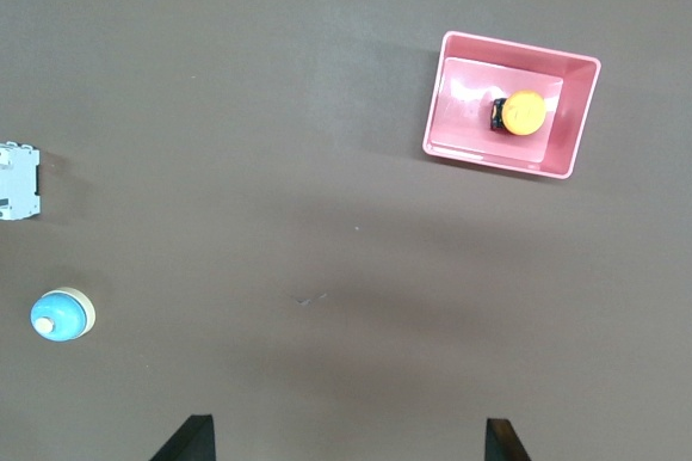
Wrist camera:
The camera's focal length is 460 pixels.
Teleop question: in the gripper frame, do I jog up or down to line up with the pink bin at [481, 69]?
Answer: up
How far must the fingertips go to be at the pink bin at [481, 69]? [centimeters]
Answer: 42.4cm
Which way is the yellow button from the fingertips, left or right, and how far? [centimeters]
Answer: right by 13.7cm
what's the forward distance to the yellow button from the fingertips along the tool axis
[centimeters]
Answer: 26.9cm
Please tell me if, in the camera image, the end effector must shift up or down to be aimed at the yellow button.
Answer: up
